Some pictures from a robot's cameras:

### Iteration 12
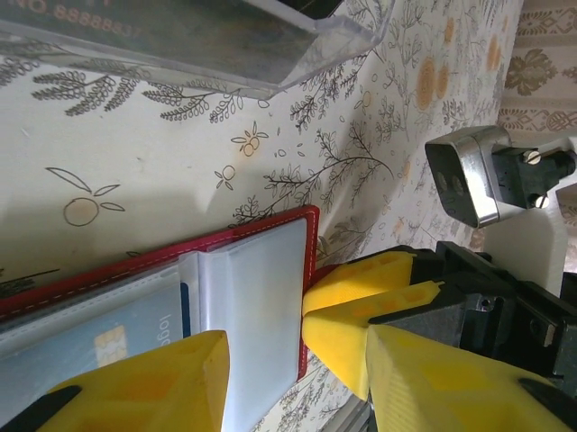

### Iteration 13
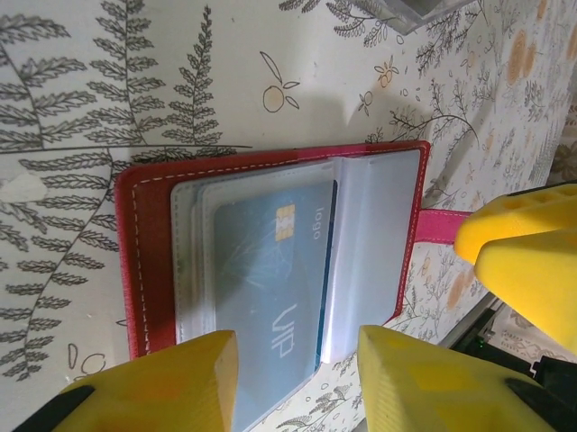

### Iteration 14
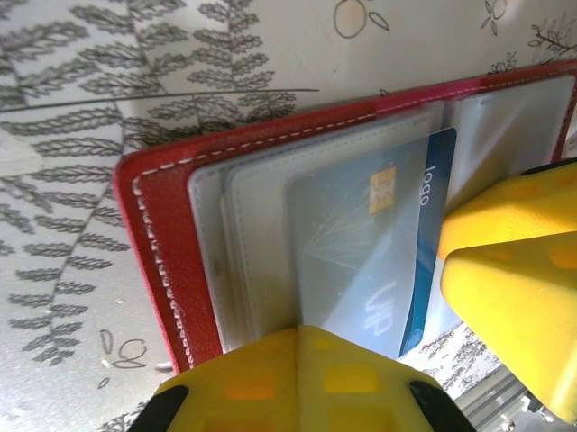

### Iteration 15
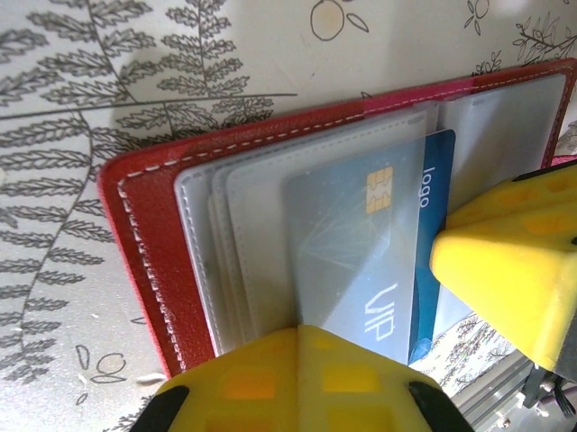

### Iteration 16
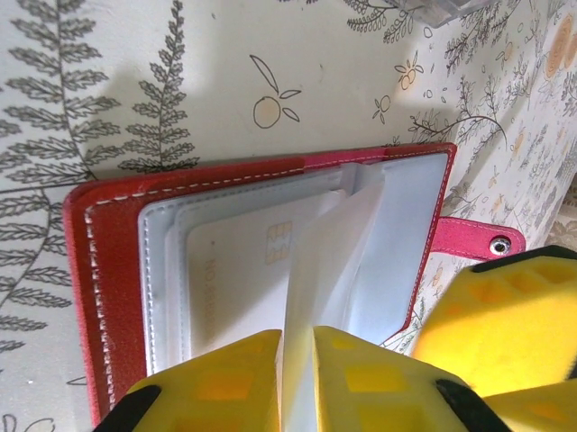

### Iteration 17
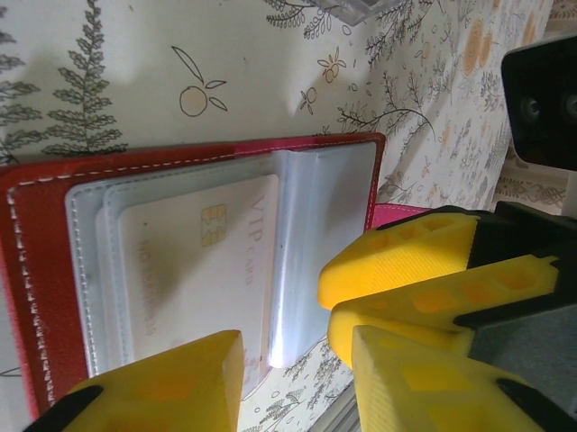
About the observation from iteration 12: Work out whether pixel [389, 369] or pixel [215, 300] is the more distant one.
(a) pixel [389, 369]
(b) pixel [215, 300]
(b) pixel [215, 300]

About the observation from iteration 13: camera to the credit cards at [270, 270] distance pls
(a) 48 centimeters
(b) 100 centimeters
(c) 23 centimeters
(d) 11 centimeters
(d) 11 centimeters

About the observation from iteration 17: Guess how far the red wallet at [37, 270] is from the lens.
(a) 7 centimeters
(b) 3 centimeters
(a) 7 centimeters

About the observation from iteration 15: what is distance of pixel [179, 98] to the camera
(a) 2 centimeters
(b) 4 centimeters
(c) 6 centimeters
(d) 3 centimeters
(c) 6 centimeters

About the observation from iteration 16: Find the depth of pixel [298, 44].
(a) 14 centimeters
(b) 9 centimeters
(b) 9 centimeters

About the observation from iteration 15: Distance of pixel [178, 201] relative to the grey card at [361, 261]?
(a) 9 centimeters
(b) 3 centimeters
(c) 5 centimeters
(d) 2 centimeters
(c) 5 centimeters

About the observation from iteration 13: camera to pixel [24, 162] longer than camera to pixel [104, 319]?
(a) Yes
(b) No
(b) No

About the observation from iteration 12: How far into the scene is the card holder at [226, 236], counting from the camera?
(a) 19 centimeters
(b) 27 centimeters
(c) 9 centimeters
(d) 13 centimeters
(d) 13 centimeters

